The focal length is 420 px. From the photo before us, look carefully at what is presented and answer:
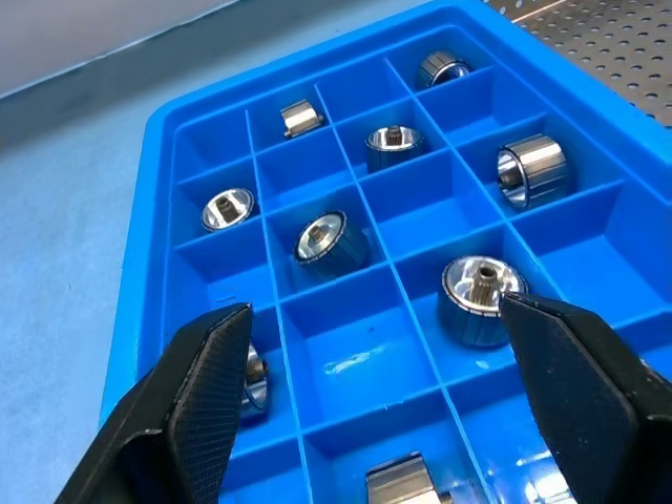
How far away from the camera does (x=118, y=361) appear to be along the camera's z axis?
157mm

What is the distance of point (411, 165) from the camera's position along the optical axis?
0.215m

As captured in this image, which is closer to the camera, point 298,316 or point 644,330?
point 644,330

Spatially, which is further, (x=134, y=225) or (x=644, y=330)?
(x=134, y=225)

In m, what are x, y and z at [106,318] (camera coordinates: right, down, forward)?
(-0.135, 0.036, 0.245)

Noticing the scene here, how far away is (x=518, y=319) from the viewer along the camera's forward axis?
0.096 m

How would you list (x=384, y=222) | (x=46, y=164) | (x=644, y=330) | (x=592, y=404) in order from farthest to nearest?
1. (x=46, y=164)
2. (x=384, y=222)
3. (x=644, y=330)
4. (x=592, y=404)

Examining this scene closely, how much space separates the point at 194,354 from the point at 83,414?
18.0 cm

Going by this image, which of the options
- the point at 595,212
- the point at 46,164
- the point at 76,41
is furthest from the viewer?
the point at 76,41

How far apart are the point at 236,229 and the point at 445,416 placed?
134 mm

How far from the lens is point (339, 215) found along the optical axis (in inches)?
8.24

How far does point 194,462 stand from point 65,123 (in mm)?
476

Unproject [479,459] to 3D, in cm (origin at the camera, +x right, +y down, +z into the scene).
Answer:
(5.4, 7.4, 15.1)

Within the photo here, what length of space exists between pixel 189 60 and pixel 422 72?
28.7 cm

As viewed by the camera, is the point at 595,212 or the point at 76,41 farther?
the point at 76,41

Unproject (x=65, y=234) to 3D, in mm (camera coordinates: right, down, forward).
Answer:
(-201, -18, 308)

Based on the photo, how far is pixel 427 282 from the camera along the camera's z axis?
19.3 centimetres

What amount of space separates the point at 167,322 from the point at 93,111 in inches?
13.91

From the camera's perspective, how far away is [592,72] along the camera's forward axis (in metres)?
0.274

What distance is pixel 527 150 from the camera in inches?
7.62

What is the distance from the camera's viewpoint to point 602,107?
0.180 m

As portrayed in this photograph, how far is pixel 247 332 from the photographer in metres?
0.100

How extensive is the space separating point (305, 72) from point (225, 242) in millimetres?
139
